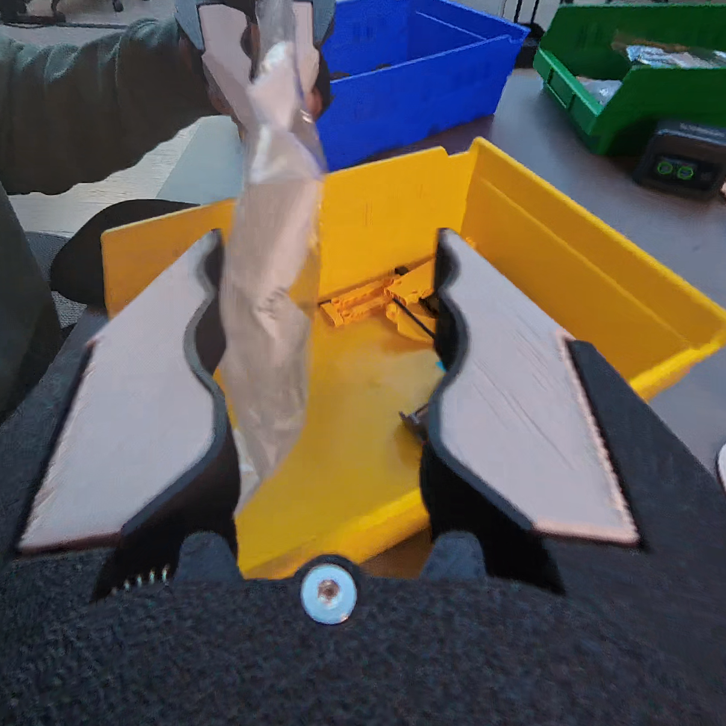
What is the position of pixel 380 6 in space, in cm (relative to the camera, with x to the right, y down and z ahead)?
(2.4, -48.6, 58.3)

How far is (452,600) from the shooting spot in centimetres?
5.7

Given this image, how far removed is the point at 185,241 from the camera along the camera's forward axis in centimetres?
29.7

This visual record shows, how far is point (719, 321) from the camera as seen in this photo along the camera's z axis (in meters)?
0.255

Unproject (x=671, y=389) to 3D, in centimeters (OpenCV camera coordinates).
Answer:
(20.9, 1.2, 35.2)

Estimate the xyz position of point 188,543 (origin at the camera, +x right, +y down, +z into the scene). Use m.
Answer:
(-0.022, 0.021, 0.063)

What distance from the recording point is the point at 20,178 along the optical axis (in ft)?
1.278

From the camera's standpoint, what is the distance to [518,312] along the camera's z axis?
102 millimetres

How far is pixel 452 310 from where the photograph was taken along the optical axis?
0.336 feet

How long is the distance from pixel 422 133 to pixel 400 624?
57.1cm

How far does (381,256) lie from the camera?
15.26 inches

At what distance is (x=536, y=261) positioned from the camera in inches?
13.67

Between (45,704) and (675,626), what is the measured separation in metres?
0.064

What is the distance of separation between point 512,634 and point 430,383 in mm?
288

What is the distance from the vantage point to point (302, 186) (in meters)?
0.118
